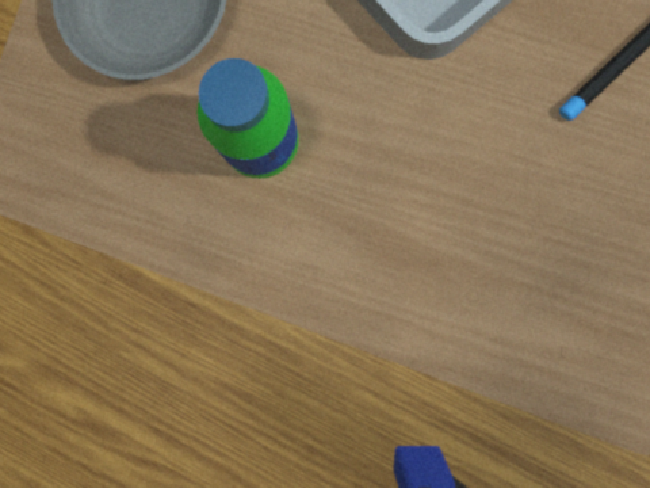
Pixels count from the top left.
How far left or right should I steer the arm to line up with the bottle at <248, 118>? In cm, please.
right: 1.4
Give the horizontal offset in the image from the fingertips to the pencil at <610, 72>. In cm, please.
right: 20.5
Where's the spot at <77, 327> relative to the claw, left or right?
left
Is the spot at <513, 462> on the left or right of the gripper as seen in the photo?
right
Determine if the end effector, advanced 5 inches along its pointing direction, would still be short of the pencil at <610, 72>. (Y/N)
Y
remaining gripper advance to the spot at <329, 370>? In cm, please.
22.9
